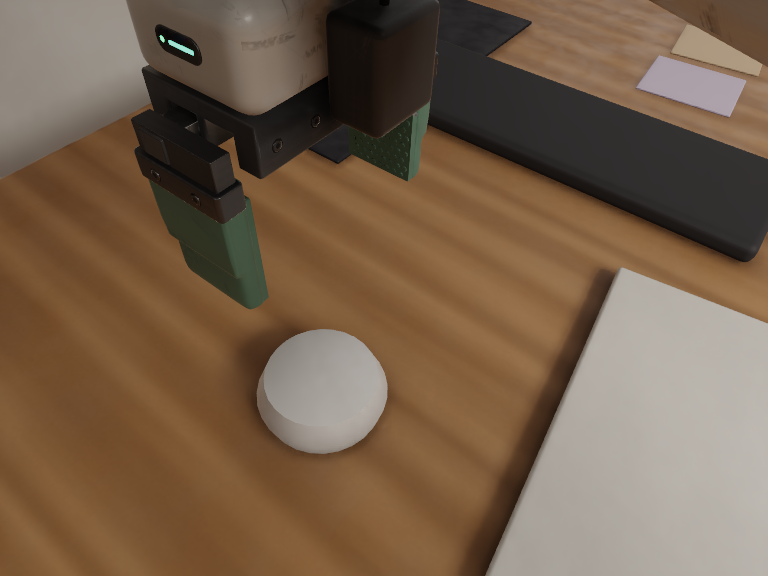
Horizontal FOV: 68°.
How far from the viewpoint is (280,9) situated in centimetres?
15.3

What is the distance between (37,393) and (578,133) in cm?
53.7

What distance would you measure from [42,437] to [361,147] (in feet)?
0.947

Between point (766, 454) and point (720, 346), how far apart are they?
8.5cm

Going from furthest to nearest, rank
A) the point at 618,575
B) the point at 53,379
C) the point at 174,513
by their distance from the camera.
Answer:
the point at 53,379 → the point at 174,513 → the point at 618,575

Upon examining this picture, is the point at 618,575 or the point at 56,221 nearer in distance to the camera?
the point at 618,575

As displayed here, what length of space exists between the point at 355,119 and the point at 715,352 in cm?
36.3

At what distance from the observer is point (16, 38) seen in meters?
0.881

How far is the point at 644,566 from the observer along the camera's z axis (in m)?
0.323

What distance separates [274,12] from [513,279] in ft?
1.203

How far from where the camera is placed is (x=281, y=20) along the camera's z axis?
154 millimetres

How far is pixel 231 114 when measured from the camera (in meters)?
0.171

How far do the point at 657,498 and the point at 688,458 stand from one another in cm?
3.9

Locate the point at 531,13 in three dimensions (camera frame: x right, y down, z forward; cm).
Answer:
(21.4, -39.8, 83.2)

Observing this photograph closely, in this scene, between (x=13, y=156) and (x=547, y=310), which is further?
(x=13, y=156)

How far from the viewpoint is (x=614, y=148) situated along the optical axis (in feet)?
1.892

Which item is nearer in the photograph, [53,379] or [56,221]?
[53,379]

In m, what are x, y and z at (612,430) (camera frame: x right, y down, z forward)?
(0.151, 0.094, 0.378)

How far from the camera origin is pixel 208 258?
21.2 centimetres

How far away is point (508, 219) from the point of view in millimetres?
535

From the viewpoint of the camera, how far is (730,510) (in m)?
0.345

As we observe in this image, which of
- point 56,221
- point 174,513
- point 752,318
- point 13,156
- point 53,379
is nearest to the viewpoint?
point 174,513

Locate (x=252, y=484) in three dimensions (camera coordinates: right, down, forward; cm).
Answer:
(-8.3, 12.4, 36.2)
